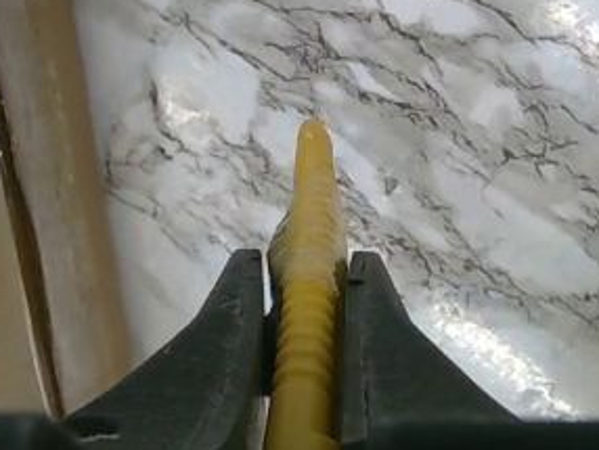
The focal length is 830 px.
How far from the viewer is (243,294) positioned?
0.124 m

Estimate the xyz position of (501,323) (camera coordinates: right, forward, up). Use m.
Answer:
(0.075, 0.306, -0.036)

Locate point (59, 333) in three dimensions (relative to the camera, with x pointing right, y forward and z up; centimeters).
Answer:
(-7.6, 27.0, -3.4)

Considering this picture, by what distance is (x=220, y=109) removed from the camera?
0.298 m

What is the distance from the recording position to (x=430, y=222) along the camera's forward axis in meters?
0.298

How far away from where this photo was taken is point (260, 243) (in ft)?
1.021

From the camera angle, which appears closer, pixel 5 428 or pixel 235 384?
pixel 5 428

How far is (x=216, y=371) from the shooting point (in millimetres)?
98

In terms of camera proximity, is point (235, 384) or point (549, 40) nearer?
point (235, 384)

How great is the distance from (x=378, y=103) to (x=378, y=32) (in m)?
0.025

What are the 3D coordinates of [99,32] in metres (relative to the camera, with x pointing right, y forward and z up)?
(-0.072, 0.296, 0.070)

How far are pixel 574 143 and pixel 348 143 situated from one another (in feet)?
0.261

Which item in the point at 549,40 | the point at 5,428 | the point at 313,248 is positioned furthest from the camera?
the point at 549,40

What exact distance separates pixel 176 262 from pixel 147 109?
2.35 inches

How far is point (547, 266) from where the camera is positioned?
0.972 feet

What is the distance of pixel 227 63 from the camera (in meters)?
0.292

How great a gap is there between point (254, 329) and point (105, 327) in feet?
0.655

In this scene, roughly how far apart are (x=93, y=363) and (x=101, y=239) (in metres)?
0.045

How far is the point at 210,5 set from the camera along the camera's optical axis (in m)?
0.286

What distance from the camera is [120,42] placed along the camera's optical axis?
296mm

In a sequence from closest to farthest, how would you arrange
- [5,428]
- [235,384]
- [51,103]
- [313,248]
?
[5,428], [235,384], [313,248], [51,103]

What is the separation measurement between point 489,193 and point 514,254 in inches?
0.98
